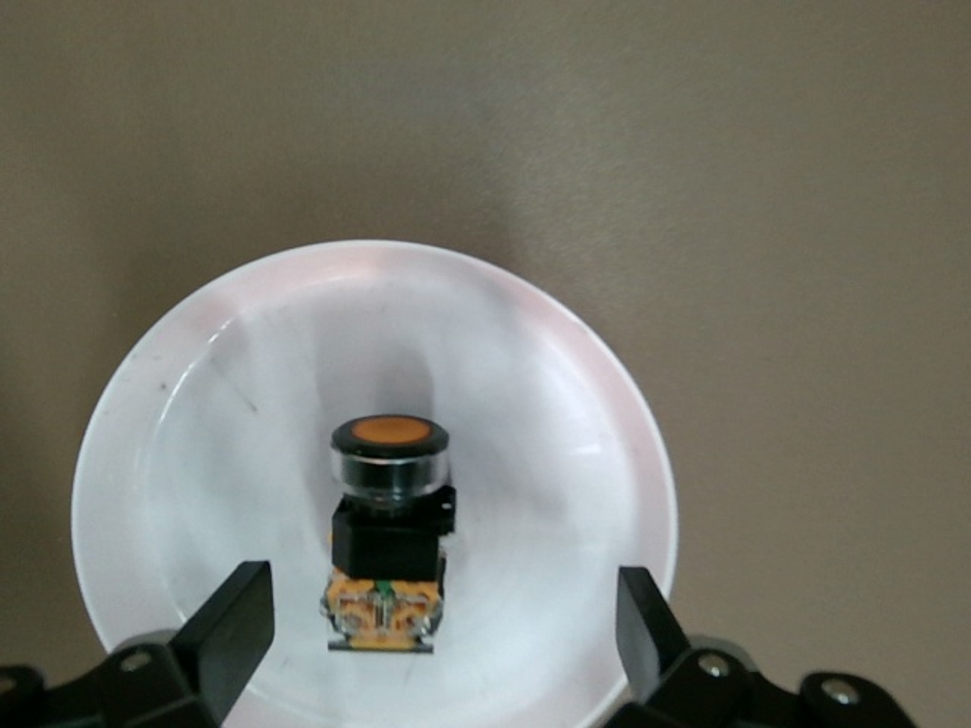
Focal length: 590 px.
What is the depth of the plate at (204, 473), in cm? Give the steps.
Physical size ≈ 18.2 cm
Edge pixels: (75, 484), (672, 484)
Size in pixels = 672 - 75 = 597 px
Distance = focal length · physical size / size in pixels = 590 · 18.2 / 597 = 18.0 cm
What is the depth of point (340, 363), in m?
0.18
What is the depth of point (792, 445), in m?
0.20
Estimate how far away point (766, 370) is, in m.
0.19
